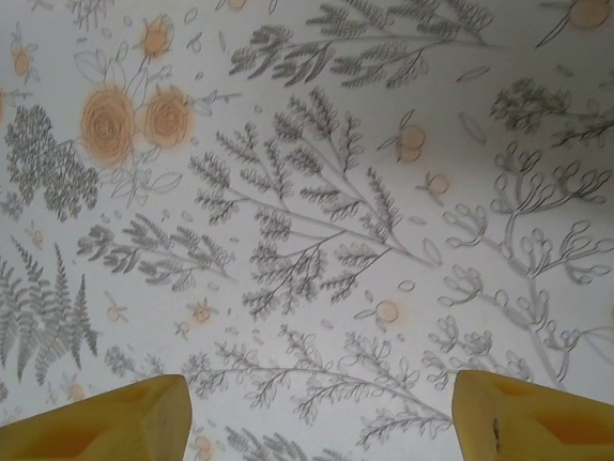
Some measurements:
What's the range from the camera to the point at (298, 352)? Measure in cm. 19.0 cm
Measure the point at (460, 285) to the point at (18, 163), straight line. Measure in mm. 265 mm
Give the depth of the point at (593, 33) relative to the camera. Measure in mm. 129 mm
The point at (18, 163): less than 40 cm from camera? yes
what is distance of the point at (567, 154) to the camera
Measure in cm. 13.6 cm
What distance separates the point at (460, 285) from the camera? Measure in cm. 15.6 cm
